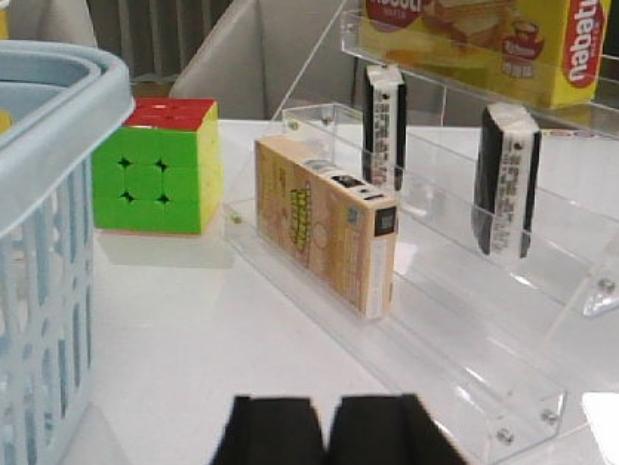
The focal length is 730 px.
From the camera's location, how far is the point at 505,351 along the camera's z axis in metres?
0.47

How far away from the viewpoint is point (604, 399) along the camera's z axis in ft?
1.39

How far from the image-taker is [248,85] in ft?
3.51

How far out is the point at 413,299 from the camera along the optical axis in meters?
0.52

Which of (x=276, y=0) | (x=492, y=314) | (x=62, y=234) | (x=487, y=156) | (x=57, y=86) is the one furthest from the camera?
(x=276, y=0)

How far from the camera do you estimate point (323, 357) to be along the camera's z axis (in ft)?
1.50

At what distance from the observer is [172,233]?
0.61 m

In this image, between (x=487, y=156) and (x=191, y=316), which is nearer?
(x=487, y=156)

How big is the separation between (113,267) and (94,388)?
16.3 centimetres

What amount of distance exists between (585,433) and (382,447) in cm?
33.7

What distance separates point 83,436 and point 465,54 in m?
0.33

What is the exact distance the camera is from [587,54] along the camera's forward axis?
428mm

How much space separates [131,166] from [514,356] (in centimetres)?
32.4

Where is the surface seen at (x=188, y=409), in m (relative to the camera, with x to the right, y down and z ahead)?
(-0.068, 0.100, 0.408)

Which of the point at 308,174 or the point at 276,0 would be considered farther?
the point at 276,0

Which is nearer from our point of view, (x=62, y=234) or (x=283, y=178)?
(x=62, y=234)

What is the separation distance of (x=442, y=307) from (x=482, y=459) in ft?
0.51

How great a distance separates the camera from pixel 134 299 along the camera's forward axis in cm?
51.5

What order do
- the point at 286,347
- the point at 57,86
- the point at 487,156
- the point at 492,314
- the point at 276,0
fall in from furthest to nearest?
1. the point at 276,0
2. the point at 492,314
3. the point at 286,347
4. the point at 487,156
5. the point at 57,86

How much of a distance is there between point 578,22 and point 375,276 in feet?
0.62

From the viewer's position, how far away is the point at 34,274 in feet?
0.95

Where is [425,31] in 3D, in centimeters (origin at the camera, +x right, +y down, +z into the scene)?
(7.9, -13.6, 49.9)

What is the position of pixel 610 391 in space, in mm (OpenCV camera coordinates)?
(178, 94, 431)
